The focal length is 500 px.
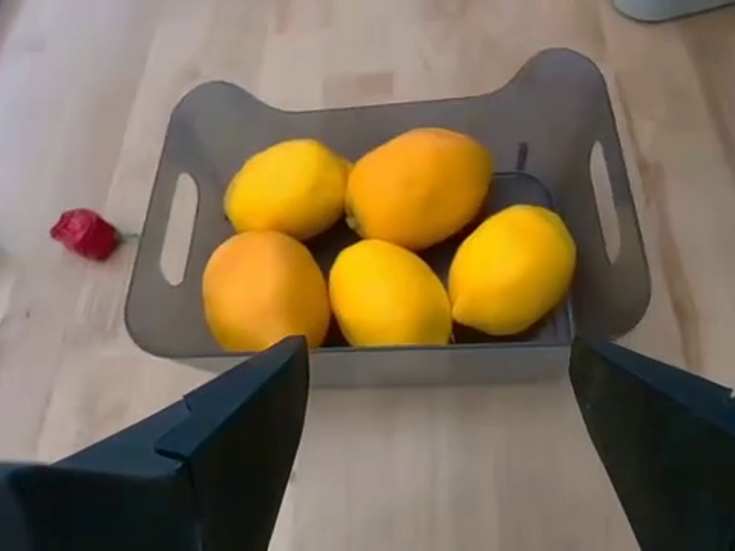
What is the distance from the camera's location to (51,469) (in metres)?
0.04

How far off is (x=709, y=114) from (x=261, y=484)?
0.33 m

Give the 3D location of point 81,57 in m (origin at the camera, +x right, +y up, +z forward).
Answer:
(-0.222, 0.170, 0.398)

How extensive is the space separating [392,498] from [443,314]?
8.8 centimetres

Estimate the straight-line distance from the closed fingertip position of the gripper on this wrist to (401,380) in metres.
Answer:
0.12

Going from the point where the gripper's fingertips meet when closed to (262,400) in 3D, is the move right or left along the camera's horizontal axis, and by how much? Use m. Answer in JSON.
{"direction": "left", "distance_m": 0.033}

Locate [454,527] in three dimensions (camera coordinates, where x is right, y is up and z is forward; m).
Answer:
(0.038, -0.111, 0.215)

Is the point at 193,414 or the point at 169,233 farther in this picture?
the point at 169,233

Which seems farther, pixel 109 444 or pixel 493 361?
pixel 493 361

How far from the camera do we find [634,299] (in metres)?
0.17

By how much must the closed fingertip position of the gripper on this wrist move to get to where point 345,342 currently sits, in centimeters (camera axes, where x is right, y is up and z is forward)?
(-2.6, -1.2, 13.1)

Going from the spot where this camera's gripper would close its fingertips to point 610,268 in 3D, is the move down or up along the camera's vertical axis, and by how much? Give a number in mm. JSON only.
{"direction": "up", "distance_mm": 23}

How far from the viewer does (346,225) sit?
27.5cm

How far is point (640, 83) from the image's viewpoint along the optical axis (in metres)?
0.30

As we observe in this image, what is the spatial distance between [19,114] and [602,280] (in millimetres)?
417

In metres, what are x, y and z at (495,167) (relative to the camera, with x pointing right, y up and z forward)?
(0.073, 0.062, 0.280)

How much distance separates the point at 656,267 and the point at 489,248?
0.340 ft

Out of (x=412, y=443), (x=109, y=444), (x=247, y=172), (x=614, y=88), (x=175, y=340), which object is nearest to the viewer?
(x=109, y=444)

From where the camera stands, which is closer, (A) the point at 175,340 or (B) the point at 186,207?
(A) the point at 175,340

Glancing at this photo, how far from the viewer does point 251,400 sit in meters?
0.08

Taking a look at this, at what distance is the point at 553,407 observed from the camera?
0.23 meters

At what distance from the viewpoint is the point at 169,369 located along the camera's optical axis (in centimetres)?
27.1

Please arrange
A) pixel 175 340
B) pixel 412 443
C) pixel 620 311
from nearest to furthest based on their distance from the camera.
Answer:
1. pixel 620 311
2. pixel 175 340
3. pixel 412 443

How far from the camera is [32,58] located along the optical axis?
16.02 inches

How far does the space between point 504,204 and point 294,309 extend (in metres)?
0.14

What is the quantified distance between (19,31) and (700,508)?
1.782 ft

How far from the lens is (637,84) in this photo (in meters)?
0.30
